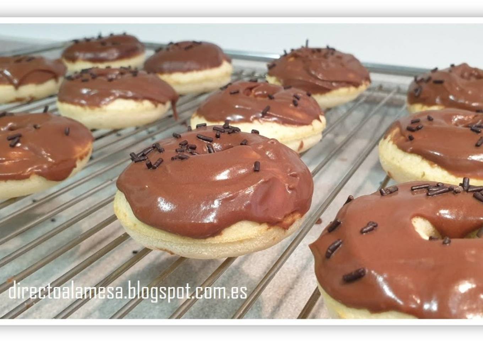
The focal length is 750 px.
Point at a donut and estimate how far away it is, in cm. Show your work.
Location: (214, 193)
Edge pixels: (114, 200), (312, 186)
Apparent size = √((312 − 114)² + (200 − 186)²) = 198 px
Real size ≈ 7.3 cm
Distance from the camera = focal length × real size / apparent size = 750 × 7.3 / 198 = 27.7 cm
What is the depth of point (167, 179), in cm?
27.4
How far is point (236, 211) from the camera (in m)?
0.27
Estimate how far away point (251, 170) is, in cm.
27.6
